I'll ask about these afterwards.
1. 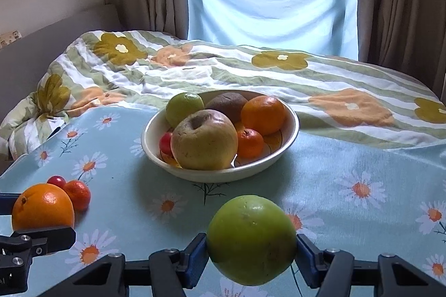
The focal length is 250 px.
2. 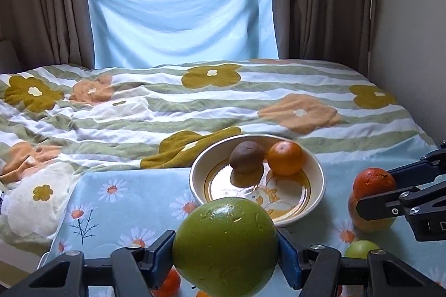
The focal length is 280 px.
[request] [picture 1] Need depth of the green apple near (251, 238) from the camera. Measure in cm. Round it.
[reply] about 11cm
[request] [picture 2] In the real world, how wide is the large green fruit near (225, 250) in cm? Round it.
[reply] about 5cm
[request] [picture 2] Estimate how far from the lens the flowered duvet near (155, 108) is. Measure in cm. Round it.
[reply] about 100cm
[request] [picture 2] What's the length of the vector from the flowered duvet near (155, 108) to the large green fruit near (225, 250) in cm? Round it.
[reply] about 96cm
